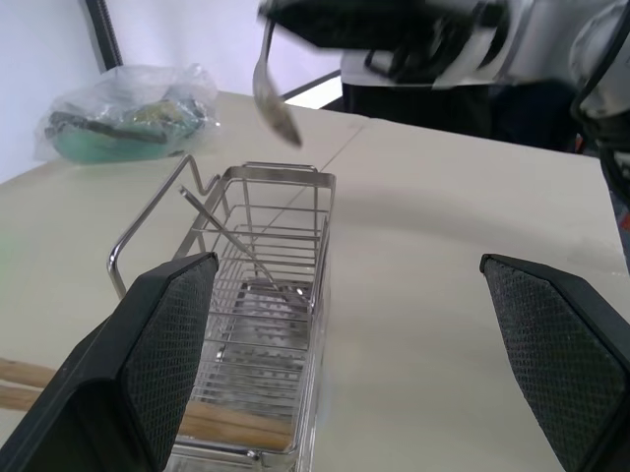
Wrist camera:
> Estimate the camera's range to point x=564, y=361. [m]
0.070
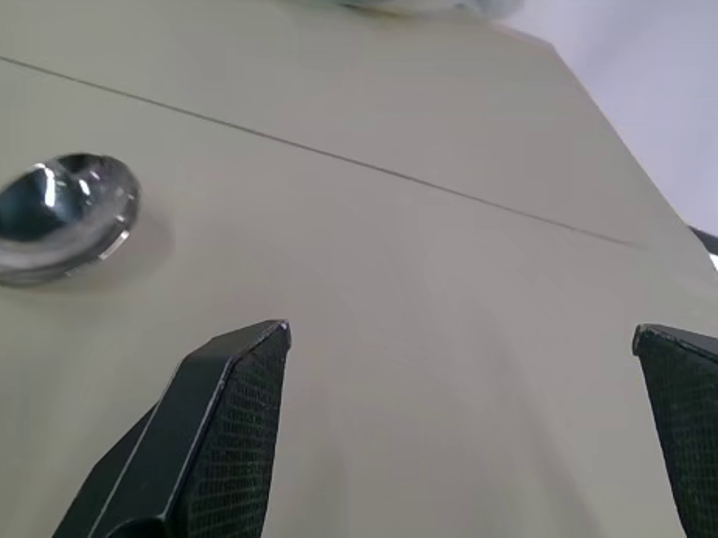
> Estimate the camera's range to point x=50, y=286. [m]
0.168
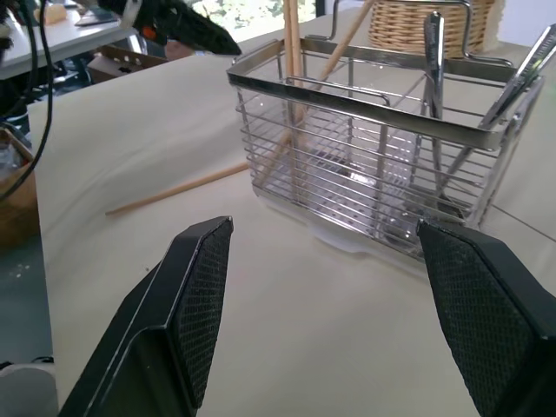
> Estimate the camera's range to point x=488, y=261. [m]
0.068
